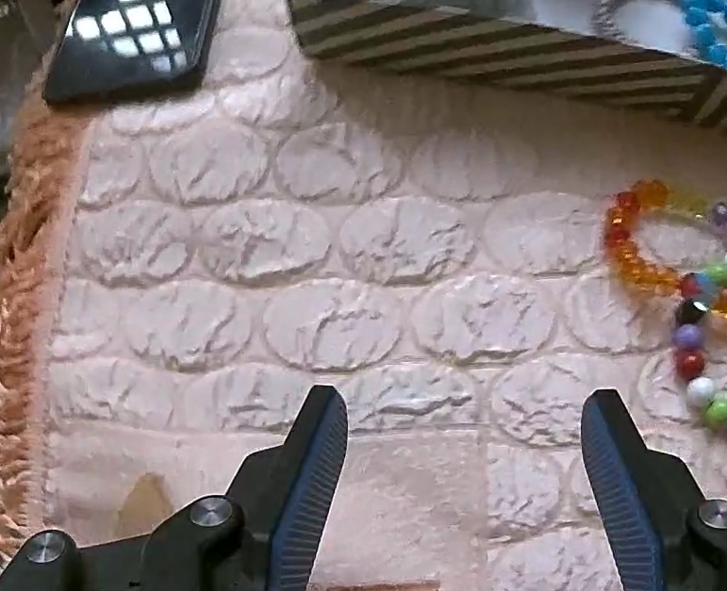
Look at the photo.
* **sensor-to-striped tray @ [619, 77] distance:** 7 inches
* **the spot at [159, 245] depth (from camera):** 7 inches
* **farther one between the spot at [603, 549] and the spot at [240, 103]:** The spot at [240, 103]
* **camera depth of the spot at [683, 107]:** 7 inches
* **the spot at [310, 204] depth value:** 7 inches
